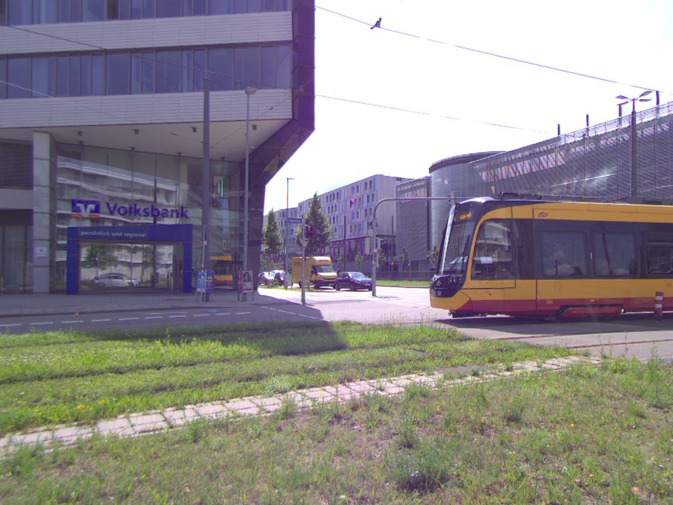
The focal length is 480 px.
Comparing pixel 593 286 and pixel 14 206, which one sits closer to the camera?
pixel 593 286

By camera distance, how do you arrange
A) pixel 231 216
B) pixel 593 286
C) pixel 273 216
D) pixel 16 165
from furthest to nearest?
pixel 273 216
pixel 231 216
pixel 16 165
pixel 593 286

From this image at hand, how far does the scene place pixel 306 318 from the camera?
12455 mm

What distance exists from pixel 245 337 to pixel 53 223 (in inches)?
947

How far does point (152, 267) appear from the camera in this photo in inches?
1338

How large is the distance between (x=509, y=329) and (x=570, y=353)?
9.74 feet

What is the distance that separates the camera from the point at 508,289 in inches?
502

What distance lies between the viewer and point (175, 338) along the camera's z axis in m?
9.32

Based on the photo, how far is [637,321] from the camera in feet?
39.8

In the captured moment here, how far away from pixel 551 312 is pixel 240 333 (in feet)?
28.2

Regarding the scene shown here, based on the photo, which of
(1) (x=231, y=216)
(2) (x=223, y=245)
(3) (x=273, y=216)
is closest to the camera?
(1) (x=231, y=216)

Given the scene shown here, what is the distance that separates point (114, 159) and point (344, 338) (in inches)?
1008

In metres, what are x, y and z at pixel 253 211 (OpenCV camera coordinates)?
(-5.14, -2.44, 30.00)

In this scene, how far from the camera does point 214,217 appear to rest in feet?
106

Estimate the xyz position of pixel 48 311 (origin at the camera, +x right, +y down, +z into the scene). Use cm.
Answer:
(-879, 174, 1495)

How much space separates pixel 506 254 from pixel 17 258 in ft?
91.2

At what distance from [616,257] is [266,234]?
3199 cm

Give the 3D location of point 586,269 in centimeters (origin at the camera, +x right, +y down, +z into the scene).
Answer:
(709, 45, 1321)

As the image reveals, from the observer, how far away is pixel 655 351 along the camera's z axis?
779 centimetres

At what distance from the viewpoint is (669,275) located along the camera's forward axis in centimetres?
1378

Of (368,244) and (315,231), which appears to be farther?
(315,231)

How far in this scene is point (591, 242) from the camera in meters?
13.2

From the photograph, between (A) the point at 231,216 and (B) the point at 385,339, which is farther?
(A) the point at 231,216
